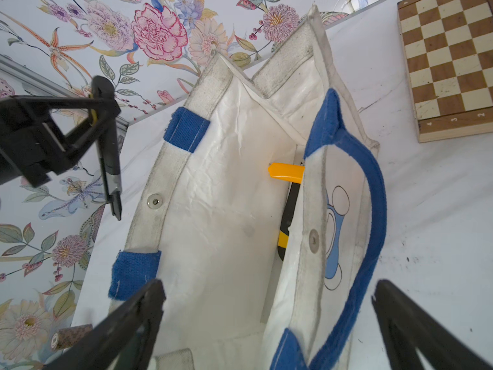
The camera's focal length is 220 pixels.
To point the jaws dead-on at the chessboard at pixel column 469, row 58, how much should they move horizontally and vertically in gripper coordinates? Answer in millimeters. right by 269mm, then up by 83mm
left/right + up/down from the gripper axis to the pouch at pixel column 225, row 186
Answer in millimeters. left by 58mm, then down by 58mm
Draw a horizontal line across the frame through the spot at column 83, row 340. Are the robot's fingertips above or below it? above
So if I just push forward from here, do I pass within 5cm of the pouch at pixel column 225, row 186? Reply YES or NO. NO
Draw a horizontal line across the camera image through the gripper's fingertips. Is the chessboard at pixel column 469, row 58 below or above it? above
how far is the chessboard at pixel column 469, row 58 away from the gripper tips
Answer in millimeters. 385mm
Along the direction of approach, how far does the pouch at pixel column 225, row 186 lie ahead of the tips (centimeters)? 18.6cm
